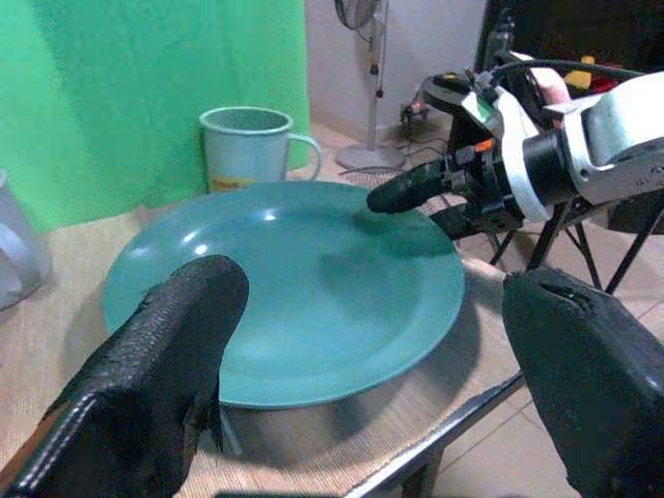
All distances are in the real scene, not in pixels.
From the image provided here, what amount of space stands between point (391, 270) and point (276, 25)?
27.1 cm

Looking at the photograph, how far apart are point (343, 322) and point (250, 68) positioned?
0.28 meters

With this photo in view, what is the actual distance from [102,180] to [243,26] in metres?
0.19

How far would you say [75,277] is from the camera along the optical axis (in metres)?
0.32

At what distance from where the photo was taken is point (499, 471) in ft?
2.83

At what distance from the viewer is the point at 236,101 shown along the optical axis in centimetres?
41.9

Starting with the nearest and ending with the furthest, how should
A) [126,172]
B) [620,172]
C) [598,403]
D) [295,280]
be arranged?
[598,403] < [620,172] < [295,280] < [126,172]

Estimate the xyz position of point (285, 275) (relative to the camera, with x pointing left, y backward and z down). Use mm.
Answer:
(36, -312, 19)

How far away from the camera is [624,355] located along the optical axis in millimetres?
63

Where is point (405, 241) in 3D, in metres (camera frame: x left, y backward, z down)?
(-0.053, -0.321, -0.006)

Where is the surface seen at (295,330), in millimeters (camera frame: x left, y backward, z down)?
(25, -268, 51)

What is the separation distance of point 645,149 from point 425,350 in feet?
0.49

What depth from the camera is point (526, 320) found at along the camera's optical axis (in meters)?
0.09

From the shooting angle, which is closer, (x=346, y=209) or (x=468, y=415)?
(x=468, y=415)

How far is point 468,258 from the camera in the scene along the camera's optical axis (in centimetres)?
33.7

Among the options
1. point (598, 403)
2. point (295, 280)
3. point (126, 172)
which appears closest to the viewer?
point (598, 403)

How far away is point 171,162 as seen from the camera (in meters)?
0.41

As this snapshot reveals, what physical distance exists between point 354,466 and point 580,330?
16.9 cm

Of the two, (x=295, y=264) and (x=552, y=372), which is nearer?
(x=552, y=372)

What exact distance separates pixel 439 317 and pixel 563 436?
171 millimetres

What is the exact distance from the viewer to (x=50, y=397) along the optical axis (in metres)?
0.24

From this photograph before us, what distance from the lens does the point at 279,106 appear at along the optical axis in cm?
44.8

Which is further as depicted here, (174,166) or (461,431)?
(174,166)
